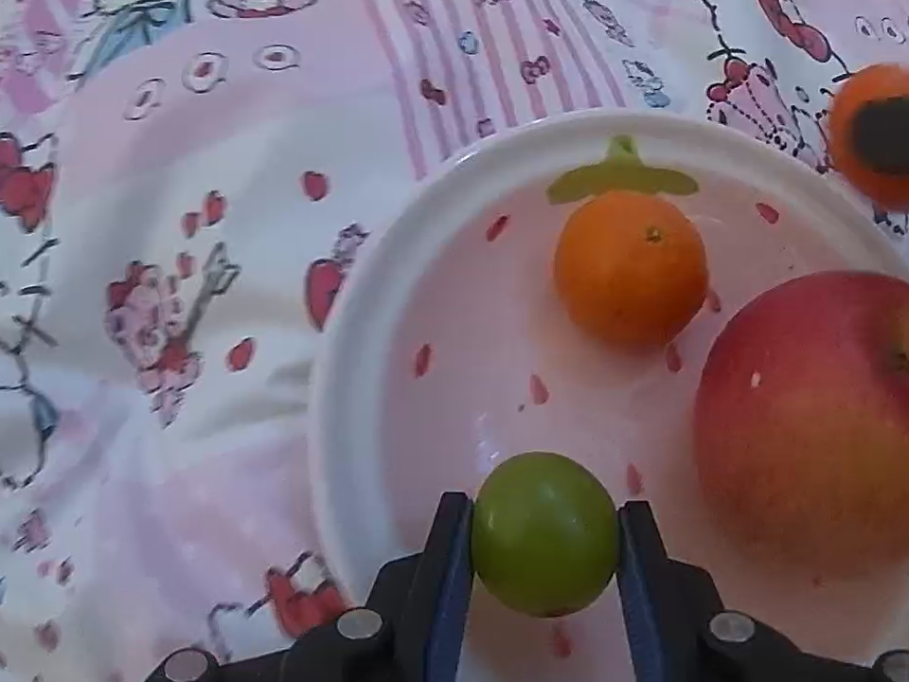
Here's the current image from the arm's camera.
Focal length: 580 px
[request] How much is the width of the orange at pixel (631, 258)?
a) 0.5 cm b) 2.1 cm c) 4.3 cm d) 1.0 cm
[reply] c
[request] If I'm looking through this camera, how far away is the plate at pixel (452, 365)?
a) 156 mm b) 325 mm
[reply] a
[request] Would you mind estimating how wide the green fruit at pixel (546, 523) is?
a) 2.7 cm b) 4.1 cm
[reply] a
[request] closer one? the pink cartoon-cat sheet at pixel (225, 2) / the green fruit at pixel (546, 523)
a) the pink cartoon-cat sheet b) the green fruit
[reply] b
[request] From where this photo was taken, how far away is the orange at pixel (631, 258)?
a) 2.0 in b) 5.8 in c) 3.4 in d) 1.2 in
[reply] b
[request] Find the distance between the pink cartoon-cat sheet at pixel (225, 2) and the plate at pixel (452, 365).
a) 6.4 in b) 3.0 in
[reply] a
